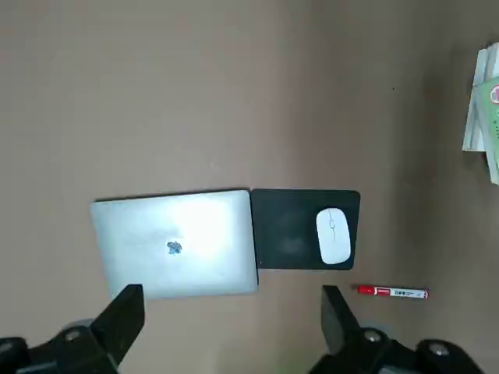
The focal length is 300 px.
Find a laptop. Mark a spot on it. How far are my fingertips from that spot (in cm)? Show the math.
Where the fingertips would meet: at (234, 289), depth ~ 15.6 cm
Laptop: at (184, 245), depth ~ 59.3 cm
Forward = object depth - fingertip depth = 59.3 - 15.6 = 43.7 cm
Right of the fingertips ~ -12.2 cm
Down from the fingertips ~ 5.6 cm
Distance = sqrt(forward**2 + right**2 + down**2) = sqrt(43.7**2 + (-12.2)**2 + 5.6**2) = 45.7 cm
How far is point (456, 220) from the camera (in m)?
0.584
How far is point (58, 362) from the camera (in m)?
0.082
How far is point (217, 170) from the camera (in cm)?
56.8
